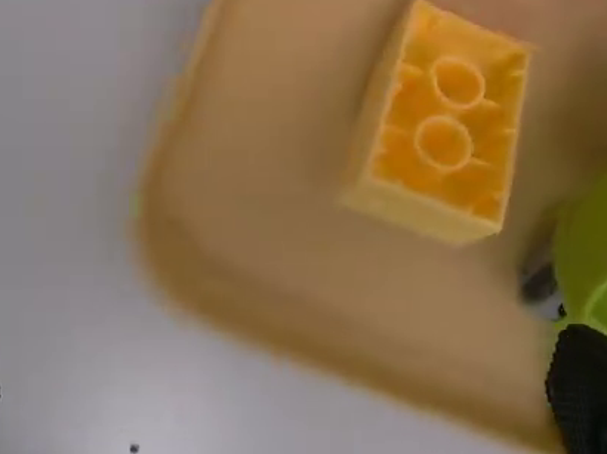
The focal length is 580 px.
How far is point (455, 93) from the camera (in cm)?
14.2
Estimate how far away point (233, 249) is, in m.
0.17
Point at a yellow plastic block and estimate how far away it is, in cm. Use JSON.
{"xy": [438, 127], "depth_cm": 13.6}
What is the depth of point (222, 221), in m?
0.16
